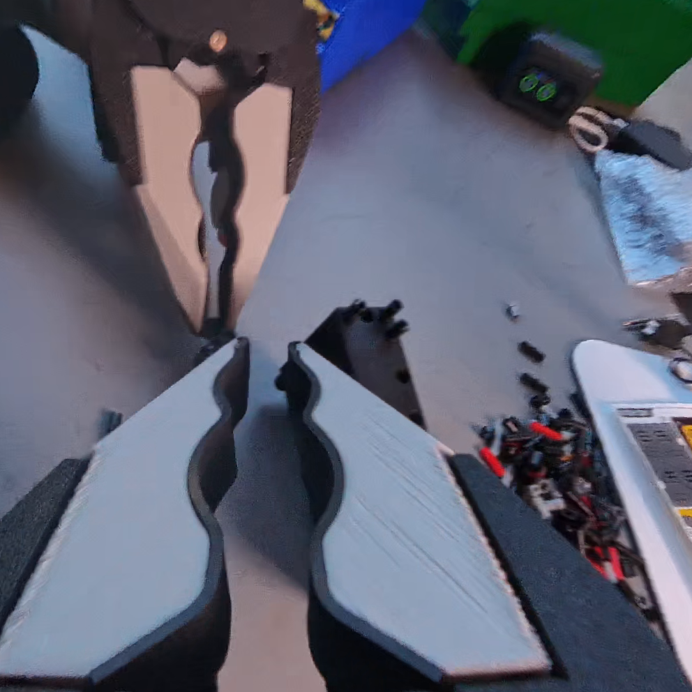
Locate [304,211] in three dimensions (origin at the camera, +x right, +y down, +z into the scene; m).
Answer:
(-0.030, -0.081, 0.359)

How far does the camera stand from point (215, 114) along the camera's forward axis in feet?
0.824

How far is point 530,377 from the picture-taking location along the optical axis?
1.121 ft

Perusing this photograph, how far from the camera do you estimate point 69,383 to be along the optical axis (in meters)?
0.221

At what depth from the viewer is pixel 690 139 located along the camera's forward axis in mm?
739

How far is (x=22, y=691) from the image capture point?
0.053 metres

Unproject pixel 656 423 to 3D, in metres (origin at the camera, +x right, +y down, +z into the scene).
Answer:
(0.177, 0.049, 0.354)

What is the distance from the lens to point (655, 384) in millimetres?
392

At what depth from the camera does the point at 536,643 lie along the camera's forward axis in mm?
67

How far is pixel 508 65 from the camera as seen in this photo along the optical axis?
1.851 ft

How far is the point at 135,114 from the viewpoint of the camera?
21.2cm
